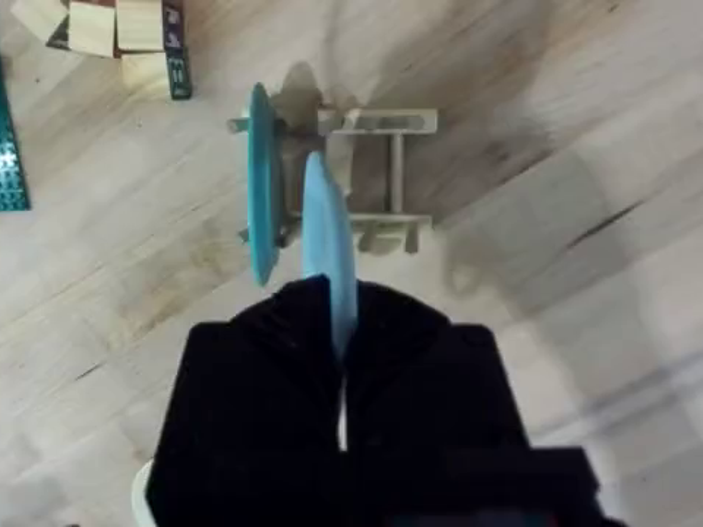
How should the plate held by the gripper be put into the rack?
Upright, lowered gently between the pegs
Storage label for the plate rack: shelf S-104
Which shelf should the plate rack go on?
S-104
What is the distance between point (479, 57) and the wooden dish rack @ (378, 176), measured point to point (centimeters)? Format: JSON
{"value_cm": 9.7}
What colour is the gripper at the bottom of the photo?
Black
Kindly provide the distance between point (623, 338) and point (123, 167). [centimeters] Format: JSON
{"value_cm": 37.2}
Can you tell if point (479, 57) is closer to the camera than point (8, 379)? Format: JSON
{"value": true}
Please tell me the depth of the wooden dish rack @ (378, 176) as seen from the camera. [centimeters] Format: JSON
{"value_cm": 36.3}
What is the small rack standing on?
A wooden surface
